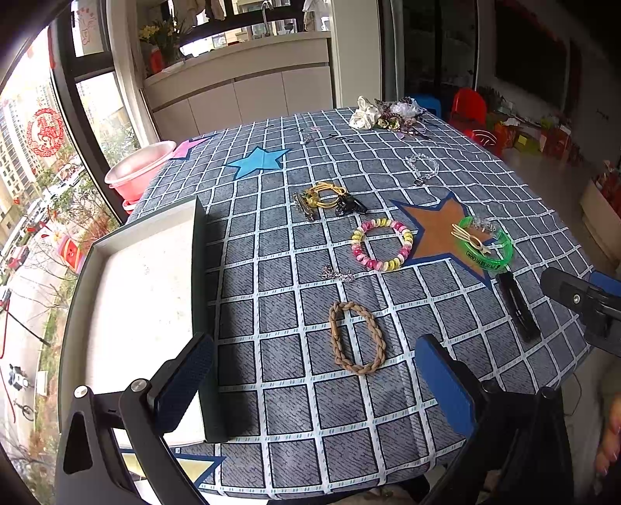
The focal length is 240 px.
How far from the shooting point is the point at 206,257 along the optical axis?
0.257 metres

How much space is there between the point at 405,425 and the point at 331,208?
0.796 feet

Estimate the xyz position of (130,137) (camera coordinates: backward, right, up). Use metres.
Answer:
(-1.031, -1.171, 0.822)

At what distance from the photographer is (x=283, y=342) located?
187 mm

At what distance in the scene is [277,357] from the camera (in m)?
0.179

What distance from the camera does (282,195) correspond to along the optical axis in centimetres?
31.2

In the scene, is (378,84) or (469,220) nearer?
(469,220)

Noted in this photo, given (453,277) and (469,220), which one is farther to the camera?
(469,220)

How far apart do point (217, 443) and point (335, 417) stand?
94mm

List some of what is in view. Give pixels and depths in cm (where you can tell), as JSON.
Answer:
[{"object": "table", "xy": [295, 392], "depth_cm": 16.1}, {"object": "tan braided cord bracelet", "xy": [356, 337]}]

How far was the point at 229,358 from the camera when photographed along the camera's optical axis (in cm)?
18.1

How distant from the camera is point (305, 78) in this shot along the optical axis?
3.607 ft

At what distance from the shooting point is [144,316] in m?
0.207

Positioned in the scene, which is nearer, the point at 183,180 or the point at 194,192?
the point at 194,192

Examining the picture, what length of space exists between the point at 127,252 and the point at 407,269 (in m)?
0.374

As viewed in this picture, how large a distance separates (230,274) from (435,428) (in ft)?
0.765

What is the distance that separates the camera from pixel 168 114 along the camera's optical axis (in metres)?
1.040

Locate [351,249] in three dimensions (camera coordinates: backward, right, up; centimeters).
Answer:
(-24.1, 3.9, 1.6)
